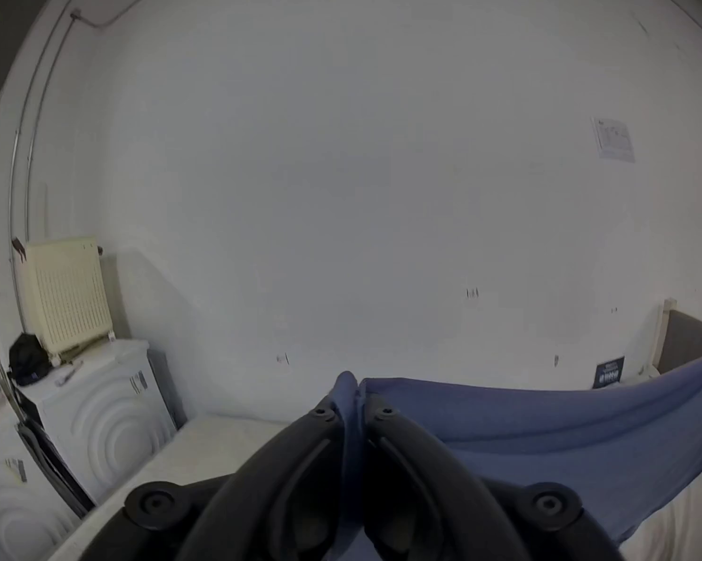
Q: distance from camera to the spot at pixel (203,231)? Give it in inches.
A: 35.0 inches
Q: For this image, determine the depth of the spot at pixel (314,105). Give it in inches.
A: 29.4 inches
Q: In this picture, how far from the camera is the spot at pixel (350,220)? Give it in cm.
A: 79.6 centimetres
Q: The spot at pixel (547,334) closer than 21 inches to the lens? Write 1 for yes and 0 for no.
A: 0
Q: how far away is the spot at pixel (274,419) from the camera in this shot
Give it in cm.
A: 96.7 centimetres
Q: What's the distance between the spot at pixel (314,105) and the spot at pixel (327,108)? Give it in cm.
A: 4.8 centimetres
